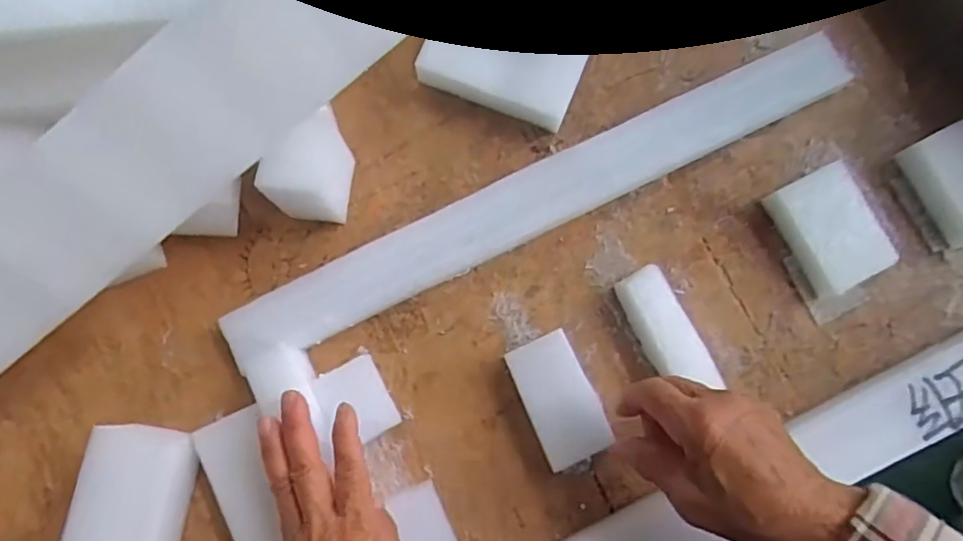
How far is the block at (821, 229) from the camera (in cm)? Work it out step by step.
Endpoints: (796, 179), (859, 284)
Physical span ~ 8.7 cm
Span in pixels = sqrt((859 - 796)**2 + (284 - 179)**2) = 122 px
Focal length ~ 620 px
Depth = focal length * physical span / span in pixels = 620 * 8.7 / 122 = 44.2 cm
